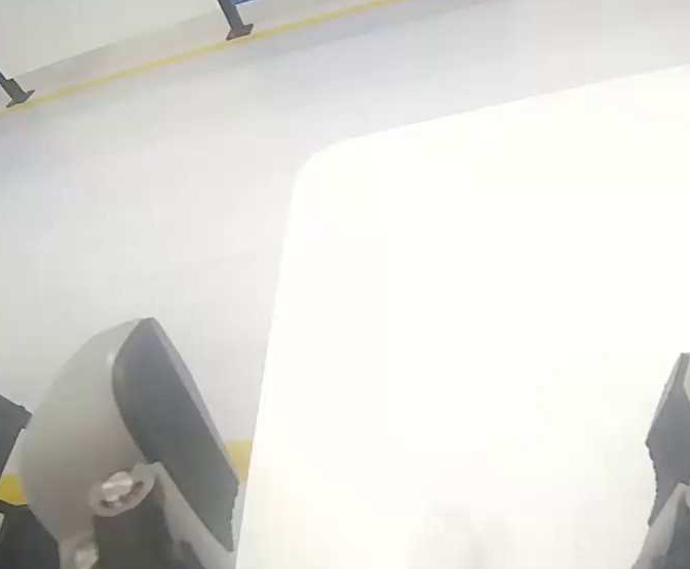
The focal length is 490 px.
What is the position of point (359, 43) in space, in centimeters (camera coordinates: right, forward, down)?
(7.8, 254.6, -118.1)

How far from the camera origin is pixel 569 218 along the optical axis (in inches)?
13.12

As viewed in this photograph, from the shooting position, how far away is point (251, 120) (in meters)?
2.372

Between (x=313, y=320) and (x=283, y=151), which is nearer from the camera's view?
(x=313, y=320)

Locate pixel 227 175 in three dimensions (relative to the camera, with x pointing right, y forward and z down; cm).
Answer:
(-46.2, 212.6, -43.3)

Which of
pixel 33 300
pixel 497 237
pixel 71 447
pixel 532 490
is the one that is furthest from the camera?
pixel 33 300

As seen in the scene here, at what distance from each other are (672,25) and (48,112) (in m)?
3.355

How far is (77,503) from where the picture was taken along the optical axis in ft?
0.273

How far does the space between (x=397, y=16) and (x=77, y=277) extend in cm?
195.2

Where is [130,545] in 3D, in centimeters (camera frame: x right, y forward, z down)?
(-3.1, 7.2, 3.7)

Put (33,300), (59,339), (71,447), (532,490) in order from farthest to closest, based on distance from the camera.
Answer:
(33,300) → (59,339) → (532,490) → (71,447)

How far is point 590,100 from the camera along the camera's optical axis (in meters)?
0.416

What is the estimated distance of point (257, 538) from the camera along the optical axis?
10.05 inches

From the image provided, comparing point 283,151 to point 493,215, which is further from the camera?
point 283,151

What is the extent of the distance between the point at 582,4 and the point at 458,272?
8.006 feet

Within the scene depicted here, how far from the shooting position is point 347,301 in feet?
1.151

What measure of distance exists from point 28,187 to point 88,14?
1155 millimetres

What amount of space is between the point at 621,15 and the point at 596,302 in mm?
2319

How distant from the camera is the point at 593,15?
2.074 metres

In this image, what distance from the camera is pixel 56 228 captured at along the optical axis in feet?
7.479

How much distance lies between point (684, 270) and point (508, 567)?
0.205 meters

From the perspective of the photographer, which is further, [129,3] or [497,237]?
[129,3]

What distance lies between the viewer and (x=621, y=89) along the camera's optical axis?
41.0 centimetres
